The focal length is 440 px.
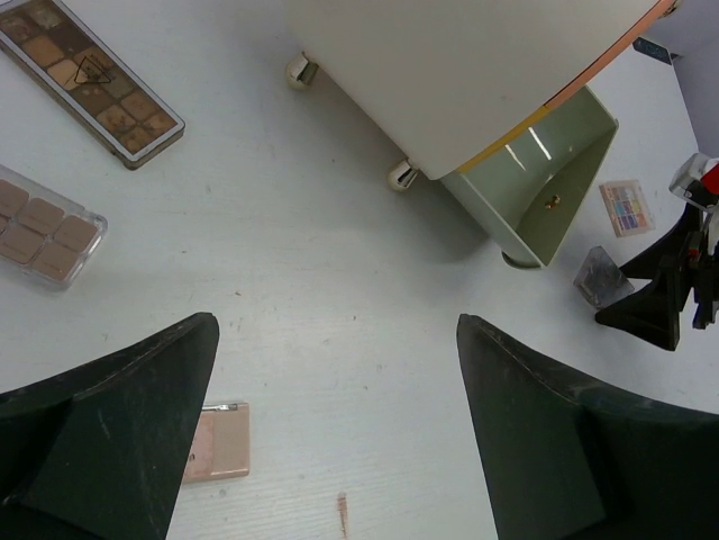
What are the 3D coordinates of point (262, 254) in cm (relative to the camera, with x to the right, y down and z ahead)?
(-6.7, -1.5, 33.5)

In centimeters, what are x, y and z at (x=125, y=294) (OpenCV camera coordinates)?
(-14.7, 1.3, 28.6)

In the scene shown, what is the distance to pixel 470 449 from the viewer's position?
375 millimetres

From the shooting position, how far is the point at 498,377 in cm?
10.8

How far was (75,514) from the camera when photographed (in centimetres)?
7.7

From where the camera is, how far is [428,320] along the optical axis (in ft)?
1.27

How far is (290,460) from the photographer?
0.31m

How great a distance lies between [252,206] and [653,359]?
19.48 inches

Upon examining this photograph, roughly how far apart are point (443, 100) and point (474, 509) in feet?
1.04

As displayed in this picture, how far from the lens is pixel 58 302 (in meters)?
0.27

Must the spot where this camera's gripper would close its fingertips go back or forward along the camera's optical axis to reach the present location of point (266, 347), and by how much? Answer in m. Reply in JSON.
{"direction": "forward", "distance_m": 0.170}

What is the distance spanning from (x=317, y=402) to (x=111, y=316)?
0.15 metres

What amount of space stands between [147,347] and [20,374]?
0.20 meters

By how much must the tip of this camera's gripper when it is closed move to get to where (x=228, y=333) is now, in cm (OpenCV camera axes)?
(-8.1, 2.5, 16.0)

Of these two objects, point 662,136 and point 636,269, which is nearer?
point 636,269

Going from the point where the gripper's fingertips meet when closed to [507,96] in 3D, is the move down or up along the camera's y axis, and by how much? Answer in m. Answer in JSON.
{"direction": "up", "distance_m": 0.117}

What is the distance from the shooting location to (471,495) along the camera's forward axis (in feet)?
1.20

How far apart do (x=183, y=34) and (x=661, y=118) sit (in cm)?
69.7

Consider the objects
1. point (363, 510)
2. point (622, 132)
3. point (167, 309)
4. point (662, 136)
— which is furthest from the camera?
point (662, 136)

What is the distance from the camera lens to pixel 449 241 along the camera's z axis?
16.58 inches

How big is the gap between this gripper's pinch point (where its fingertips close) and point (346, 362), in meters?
0.20

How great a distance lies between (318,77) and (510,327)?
298mm

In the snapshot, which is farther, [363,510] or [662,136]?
[662,136]

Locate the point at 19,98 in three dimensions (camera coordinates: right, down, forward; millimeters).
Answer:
(-217, -115, 286)

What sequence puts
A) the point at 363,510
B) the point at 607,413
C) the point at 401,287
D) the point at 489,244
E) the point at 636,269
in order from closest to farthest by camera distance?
the point at 607,413 → the point at 363,510 → the point at 401,287 → the point at 489,244 → the point at 636,269

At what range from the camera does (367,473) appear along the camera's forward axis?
0.33 m
